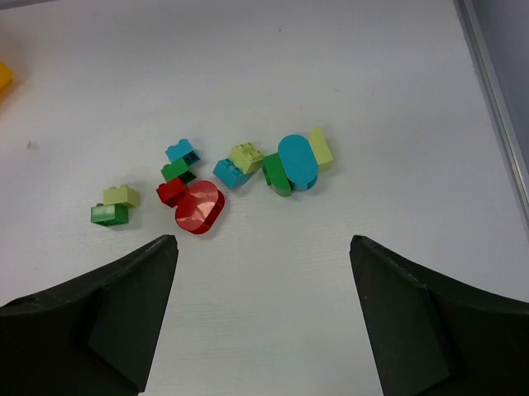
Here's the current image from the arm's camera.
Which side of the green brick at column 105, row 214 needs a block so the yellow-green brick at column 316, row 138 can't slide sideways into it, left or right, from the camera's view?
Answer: right
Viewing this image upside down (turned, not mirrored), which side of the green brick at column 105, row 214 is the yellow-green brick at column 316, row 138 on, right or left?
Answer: left
